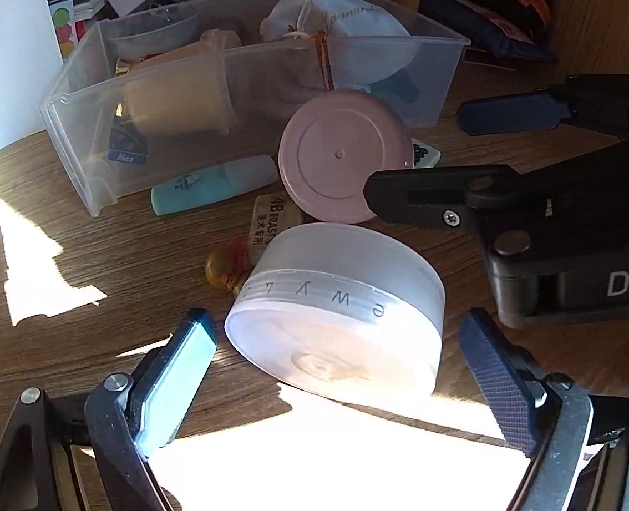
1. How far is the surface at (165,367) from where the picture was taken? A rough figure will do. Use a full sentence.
The depth of the surface at (165,367) is 9 cm.
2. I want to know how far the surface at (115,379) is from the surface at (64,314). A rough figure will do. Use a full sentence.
distance from the surface at (115,379) to the surface at (64,314) is roughly 9 cm
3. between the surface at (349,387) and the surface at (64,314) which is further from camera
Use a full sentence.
Seen from the camera, of the surface at (349,387) and the surface at (64,314) the further one is the surface at (64,314).
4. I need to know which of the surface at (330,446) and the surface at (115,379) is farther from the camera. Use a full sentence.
Out of the surface at (330,446) and the surface at (115,379), the one further from the camera is the surface at (330,446).
